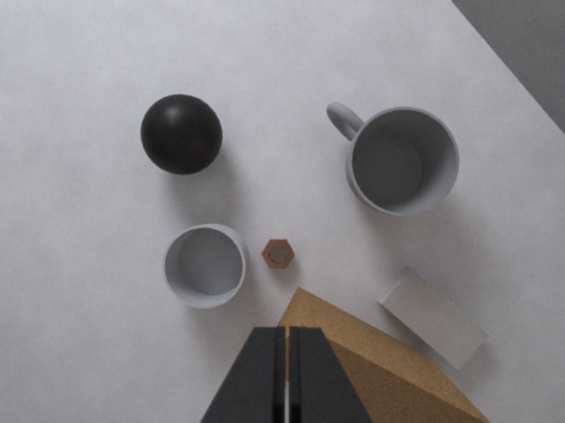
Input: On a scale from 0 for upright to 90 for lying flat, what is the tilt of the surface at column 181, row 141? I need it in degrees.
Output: 68°
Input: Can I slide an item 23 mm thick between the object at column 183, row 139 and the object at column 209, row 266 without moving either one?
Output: yes
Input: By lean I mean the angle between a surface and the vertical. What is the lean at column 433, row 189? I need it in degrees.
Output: 5°
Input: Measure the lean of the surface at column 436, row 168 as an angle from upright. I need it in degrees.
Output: 7°
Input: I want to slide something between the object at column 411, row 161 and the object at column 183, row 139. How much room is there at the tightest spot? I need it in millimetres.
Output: 88 mm
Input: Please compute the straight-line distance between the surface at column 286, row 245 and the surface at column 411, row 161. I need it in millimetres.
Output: 134 mm
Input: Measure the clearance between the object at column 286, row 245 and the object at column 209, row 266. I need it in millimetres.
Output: 11 mm
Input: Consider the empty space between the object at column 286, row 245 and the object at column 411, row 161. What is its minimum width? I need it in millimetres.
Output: 71 mm
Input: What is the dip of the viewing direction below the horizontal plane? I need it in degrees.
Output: 89°
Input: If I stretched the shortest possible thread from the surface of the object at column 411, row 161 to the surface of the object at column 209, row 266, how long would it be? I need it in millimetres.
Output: 101 mm
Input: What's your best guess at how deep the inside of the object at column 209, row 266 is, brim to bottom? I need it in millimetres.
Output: 42 mm
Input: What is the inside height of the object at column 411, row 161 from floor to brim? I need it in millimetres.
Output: 64 mm
